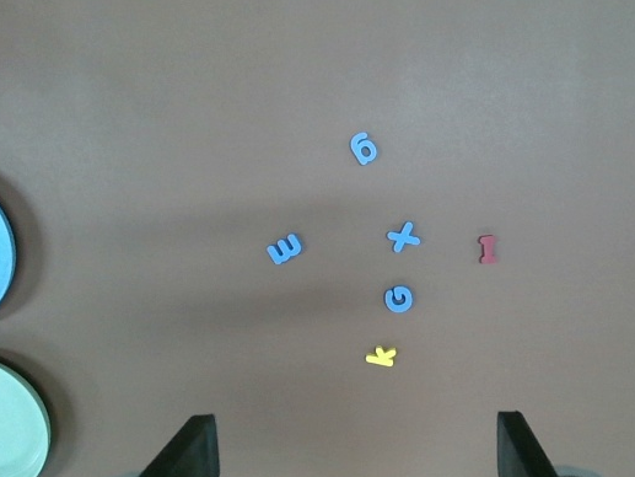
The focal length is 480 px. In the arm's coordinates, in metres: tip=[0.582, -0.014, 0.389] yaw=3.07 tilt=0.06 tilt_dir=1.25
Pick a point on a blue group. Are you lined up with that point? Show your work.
Blue group: pixel (404, 237)
Where the gripper would land: (382, 238)
Offset right in the image ~ 0.026 m
Offset up in the image ~ 0.000 m
Image right, in the arm's axes = (cos(yaw), sin(yaw)) = (cos(3.07), sin(3.07)) = (-0.997, 0.072)
Image up, in the arm's axes = (-sin(yaw), cos(yaw)) = (-0.072, -0.997)
Move = offset right * image right + offset up * image up = 0.026 * (-0.997, 0.072) + 0.000 * (-0.072, -0.997) = (-0.026, 0.002) m
Target = tip + move = (0.582, -0.014) + (-0.026, 0.002) = (0.556, -0.012) m
Distance to move = sqrt((-0.026)**2 + 0.002**2) = 0.026 m
Lined up (within 0.02 m)? 0.026 >= 0.02, so no
